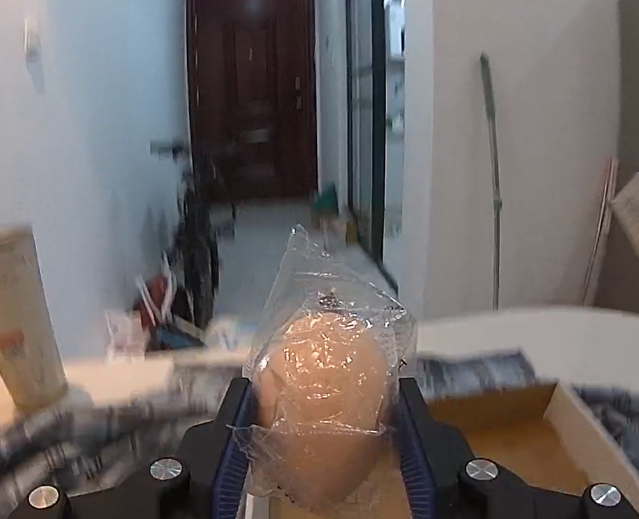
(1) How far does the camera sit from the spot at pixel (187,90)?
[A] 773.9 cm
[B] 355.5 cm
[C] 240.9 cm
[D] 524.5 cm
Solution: B
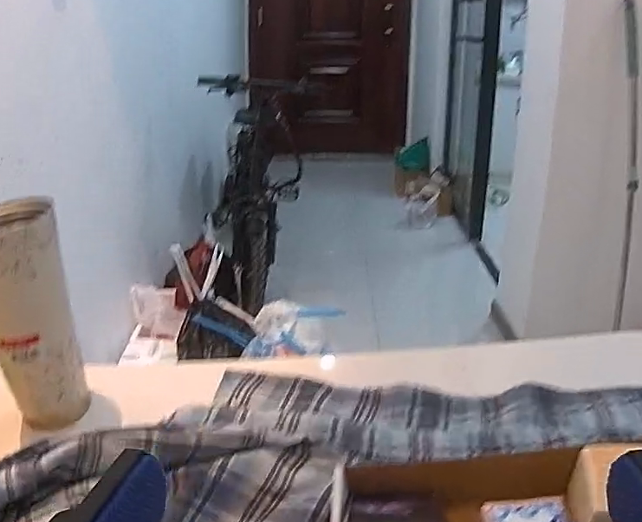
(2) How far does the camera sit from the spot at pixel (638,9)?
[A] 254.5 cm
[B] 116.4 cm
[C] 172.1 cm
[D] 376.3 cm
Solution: B
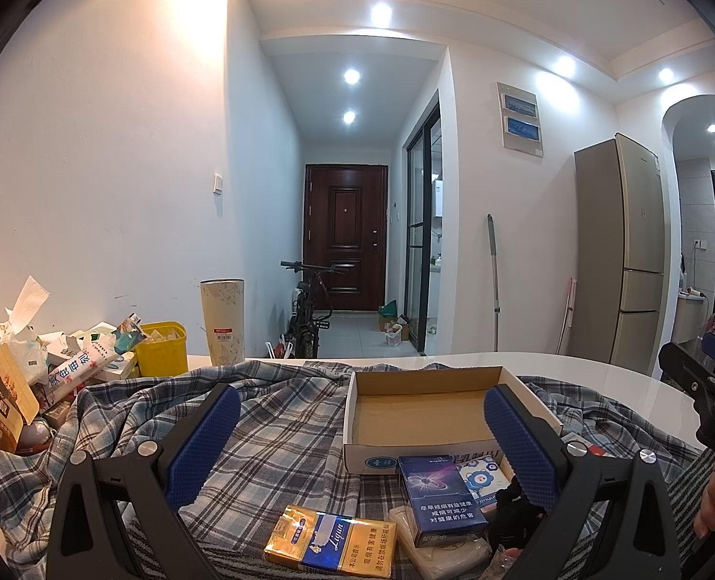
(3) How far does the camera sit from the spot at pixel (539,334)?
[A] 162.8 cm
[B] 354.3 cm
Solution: A
